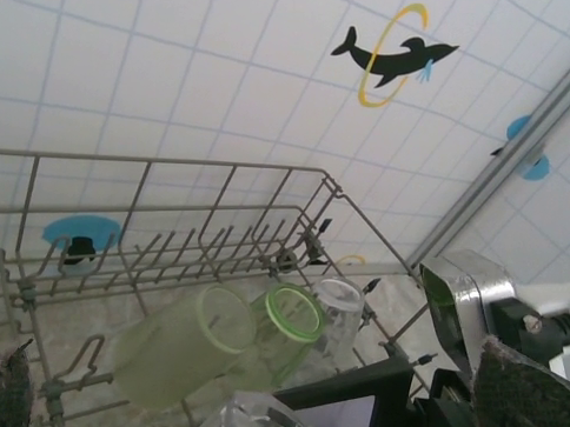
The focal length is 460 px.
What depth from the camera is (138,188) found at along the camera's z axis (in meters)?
0.50

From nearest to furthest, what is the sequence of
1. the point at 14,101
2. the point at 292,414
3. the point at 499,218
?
the point at 292,414 < the point at 14,101 < the point at 499,218

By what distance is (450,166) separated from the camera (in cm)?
76.4

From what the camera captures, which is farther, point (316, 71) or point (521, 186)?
point (521, 186)

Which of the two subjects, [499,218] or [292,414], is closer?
[292,414]

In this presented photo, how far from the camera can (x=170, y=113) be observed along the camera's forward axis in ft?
1.54

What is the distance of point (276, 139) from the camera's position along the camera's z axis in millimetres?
560

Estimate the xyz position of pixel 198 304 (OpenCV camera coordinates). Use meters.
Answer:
(-0.066, 0.069, 0.346)

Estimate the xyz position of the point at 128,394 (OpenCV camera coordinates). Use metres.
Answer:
(-0.130, 0.151, 0.374)

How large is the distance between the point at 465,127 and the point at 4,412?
727 millimetres

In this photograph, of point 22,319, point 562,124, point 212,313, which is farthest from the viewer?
point 562,124

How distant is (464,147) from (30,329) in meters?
0.66

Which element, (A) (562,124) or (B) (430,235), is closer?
(A) (562,124)

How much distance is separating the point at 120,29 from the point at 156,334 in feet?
0.86

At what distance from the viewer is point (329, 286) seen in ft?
1.65

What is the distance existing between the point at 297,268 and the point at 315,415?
0.42 metres

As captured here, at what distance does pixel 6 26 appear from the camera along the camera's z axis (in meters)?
0.35

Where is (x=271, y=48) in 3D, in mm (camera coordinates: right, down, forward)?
(-14, -169, 472)

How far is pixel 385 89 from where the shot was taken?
1.916 ft

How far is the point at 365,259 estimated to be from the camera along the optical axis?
853mm

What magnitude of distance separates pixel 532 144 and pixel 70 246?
0.70 m

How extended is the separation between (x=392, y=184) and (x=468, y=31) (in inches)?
9.43

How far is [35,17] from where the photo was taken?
353mm
